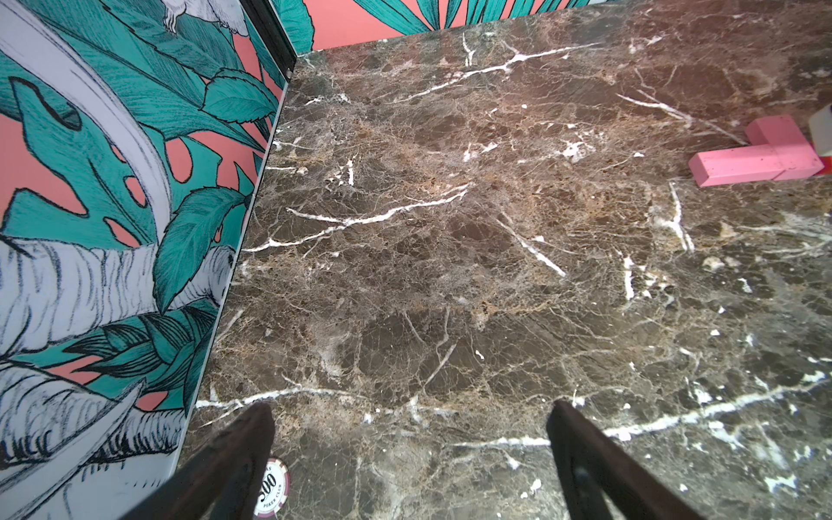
how about the pink block seen at 749,163, up or down from the gripper axis in the gripper cam? Up.
side-to-side offset of the pink block seen at 749,163 from fingertips Right 0.321 m.
how far in front of the tool tip is the pink block seen at 749,163, along the approach 0.216 m.
